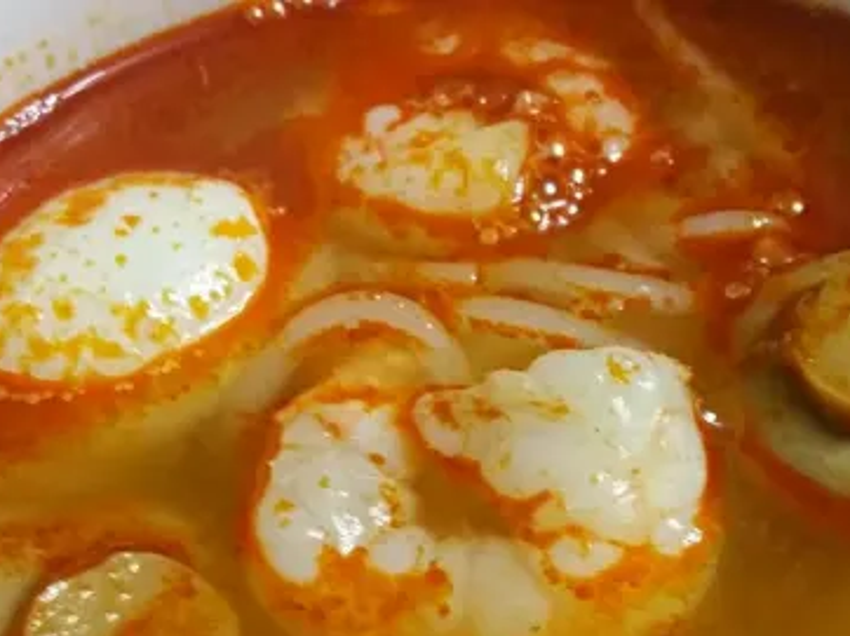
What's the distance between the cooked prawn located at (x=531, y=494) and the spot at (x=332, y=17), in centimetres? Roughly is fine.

Close to 7 centimetres.

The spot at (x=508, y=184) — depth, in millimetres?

Somewhere near 284 millimetres.

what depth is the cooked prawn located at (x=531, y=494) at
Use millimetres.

The depth is 262 millimetres.

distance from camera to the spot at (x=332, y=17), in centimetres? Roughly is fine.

30 centimetres, roughly.

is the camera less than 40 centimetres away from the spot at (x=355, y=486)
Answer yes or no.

Yes.

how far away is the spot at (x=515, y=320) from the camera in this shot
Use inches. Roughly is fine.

Maybe 11 inches.

